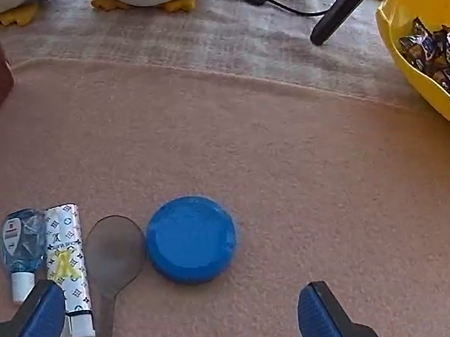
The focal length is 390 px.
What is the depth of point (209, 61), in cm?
30.6
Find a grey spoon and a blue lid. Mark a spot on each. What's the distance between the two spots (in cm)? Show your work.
Grey spoon: at (109, 295), depth: about 20.3 cm
Blue lid: at (191, 230), depth: about 21.2 cm
Offset in the image plane: about 5.7 cm
Depth offset = 21.2 - 20.3 = 0.9 cm
Straight-line distance = sqrt(offset in the image plane^2 + depth offset^2) = sqrt(5.7^2 + 0.9^2) = 5.8 cm
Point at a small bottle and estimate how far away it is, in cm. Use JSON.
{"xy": [21, 244], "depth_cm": 20.5}
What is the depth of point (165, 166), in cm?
25.1
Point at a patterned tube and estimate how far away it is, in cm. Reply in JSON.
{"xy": [68, 270], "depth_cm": 20.5}
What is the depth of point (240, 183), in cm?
24.2
